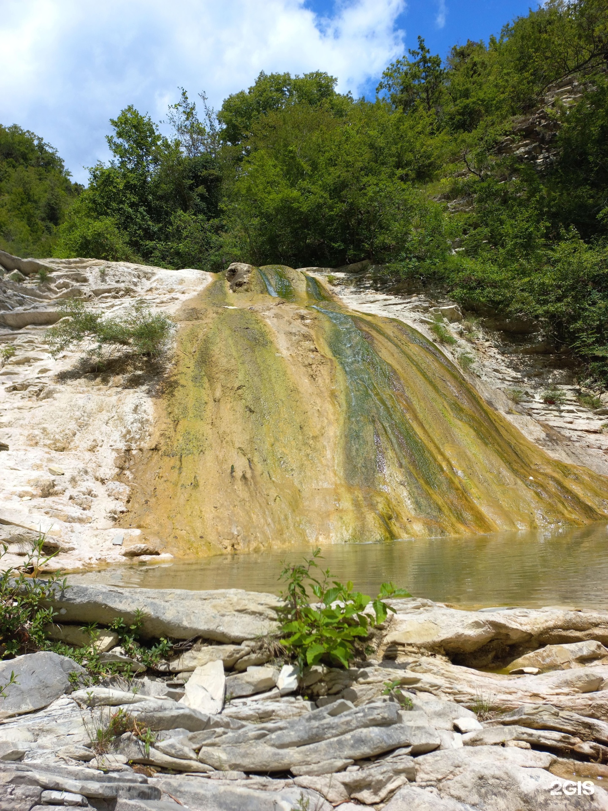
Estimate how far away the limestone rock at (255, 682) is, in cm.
240.2
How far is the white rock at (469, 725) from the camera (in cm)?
212.3
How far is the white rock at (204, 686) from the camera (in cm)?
232.8
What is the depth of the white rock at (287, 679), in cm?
239.5
